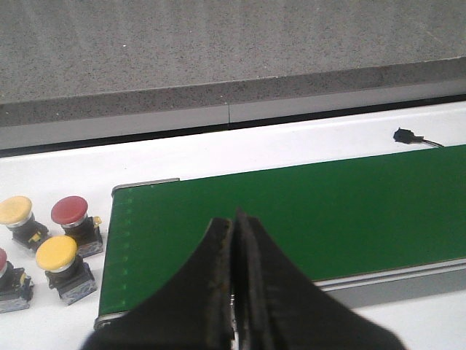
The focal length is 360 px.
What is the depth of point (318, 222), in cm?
37.5
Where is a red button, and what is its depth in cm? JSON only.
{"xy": [68, 209], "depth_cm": 39.3}
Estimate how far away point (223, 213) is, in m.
0.390
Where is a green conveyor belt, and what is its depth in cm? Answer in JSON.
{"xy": [369, 214], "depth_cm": 38.0}
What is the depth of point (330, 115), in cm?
62.3
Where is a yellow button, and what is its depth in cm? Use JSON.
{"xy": [15, 208], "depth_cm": 39.5}
